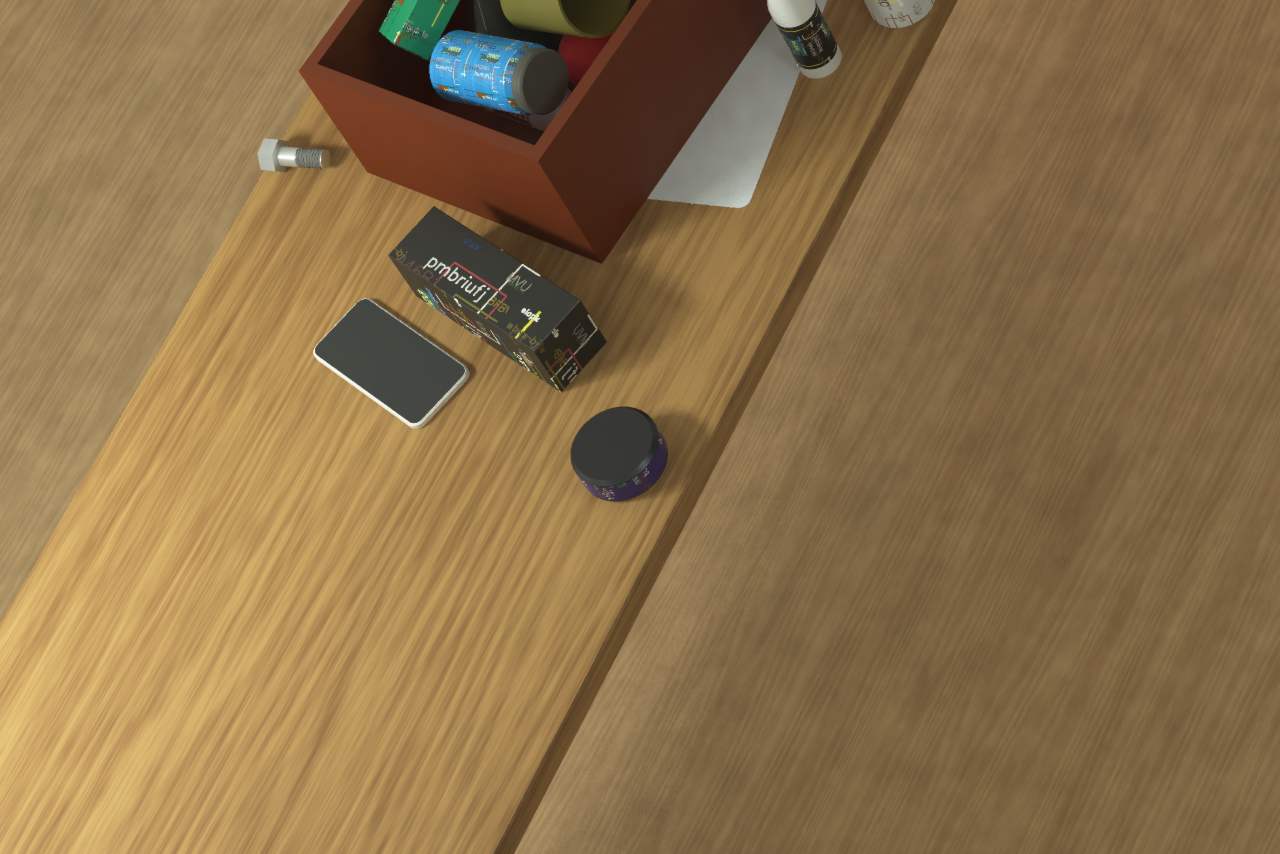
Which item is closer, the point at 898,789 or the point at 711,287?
the point at 711,287

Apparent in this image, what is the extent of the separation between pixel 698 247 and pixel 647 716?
2.885ft

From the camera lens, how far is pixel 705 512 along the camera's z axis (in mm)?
4911

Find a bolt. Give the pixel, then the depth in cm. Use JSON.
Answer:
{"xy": [290, 156], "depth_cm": 426.9}

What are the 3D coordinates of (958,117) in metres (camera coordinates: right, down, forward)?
(0.374, -0.364, 5.088)

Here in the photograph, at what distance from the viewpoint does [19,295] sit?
545.5cm

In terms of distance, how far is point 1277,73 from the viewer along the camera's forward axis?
496.2cm

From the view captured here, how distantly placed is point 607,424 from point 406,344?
0.27 metres

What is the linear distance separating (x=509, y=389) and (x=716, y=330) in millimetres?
206

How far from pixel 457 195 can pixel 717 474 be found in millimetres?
862

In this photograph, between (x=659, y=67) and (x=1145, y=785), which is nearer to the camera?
(x=659, y=67)

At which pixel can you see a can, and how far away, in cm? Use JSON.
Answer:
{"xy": [619, 454], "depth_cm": 392.0}

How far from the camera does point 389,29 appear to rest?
13.555ft

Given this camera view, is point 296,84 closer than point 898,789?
No

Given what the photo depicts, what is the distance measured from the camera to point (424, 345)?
410.2cm

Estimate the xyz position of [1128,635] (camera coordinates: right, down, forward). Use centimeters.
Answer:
(52.3, 22.3, 463.4)

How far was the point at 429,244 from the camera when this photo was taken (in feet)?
13.39

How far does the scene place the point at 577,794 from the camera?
15.643ft

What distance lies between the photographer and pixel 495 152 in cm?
400.1
